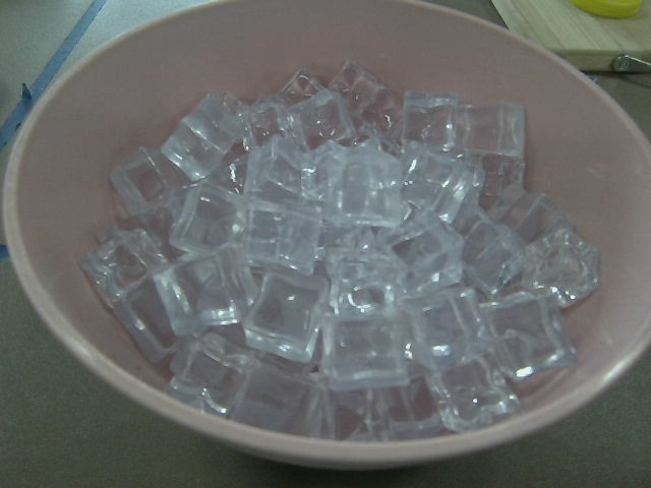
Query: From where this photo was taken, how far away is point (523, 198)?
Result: Around 7.6 inches.
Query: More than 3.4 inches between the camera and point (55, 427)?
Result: Yes.
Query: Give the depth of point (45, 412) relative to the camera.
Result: Around 7.4 inches.
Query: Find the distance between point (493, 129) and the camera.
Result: Around 8.0 inches.
